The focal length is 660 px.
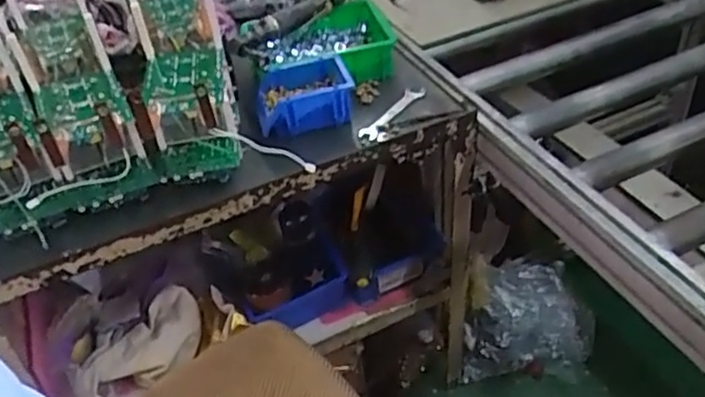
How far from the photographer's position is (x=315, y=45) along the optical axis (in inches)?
47.75

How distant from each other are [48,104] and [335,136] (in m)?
0.406

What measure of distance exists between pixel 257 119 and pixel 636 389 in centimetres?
101.1

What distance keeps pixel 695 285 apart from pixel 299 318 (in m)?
0.677

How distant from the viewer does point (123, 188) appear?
0.920 meters

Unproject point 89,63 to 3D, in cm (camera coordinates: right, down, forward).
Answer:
(-39.0, -20.0, 97.8)

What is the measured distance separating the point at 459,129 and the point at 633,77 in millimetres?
330

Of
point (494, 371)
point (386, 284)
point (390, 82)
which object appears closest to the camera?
point (390, 82)

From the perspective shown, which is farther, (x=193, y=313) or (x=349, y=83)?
(x=193, y=313)

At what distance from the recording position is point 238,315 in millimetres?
1165

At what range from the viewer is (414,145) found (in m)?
1.010

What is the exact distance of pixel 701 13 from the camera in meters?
1.279

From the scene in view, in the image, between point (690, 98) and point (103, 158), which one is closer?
point (103, 158)

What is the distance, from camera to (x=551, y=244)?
156.6 centimetres

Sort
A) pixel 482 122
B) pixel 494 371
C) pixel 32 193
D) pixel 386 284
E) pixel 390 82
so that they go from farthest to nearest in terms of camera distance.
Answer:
1. pixel 494 371
2. pixel 386 284
3. pixel 390 82
4. pixel 482 122
5. pixel 32 193

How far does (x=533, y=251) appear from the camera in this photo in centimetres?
159.7

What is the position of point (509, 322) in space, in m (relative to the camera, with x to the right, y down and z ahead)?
(0.350, 0.276, 1.470)

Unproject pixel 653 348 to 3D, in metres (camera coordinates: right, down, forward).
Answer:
(0.647, 0.321, 1.418)

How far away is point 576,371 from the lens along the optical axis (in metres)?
1.465

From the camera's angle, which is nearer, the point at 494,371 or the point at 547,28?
the point at 547,28

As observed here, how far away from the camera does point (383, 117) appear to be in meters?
1.024

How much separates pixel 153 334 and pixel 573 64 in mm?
899

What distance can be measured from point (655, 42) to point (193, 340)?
3.464 feet
